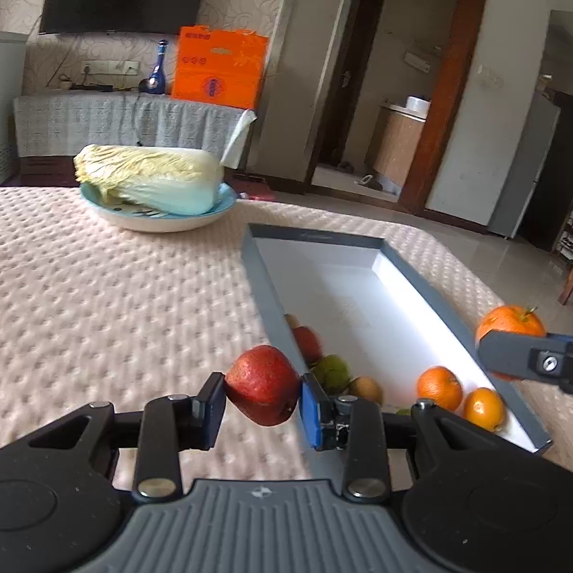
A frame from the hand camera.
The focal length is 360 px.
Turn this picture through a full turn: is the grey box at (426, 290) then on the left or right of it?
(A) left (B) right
(B) right

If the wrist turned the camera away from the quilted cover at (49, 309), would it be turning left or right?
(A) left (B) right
(B) right

